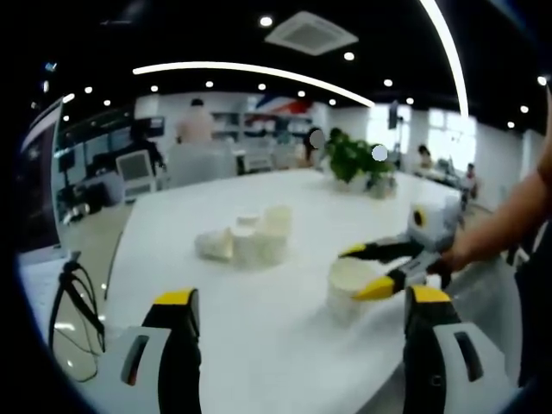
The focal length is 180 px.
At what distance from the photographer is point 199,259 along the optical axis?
1.268ft

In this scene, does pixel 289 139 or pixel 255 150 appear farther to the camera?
pixel 289 139

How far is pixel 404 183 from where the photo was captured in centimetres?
132.7

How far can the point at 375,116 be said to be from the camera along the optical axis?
193.41 inches

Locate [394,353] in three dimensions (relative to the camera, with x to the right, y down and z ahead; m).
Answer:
(0.152, 0.214, 0.186)

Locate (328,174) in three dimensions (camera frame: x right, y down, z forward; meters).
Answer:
(0.232, -0.256, 1.234)

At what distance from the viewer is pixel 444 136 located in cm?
345.7

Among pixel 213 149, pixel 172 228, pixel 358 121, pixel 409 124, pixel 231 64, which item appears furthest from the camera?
pixel 358 121

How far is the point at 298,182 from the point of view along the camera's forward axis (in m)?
1.083

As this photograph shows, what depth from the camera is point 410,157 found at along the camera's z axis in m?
4.428

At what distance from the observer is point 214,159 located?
1095mm

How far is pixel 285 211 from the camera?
46.7 centimetres

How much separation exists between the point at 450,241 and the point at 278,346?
0.294 metres

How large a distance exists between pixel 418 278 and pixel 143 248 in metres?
0.619

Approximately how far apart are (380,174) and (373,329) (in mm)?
778

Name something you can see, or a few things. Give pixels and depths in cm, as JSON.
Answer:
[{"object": "potted plant", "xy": [358, 159], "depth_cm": 81.4}]

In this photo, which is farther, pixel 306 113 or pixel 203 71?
pixel 306 113

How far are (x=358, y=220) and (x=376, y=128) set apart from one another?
18.555 feet
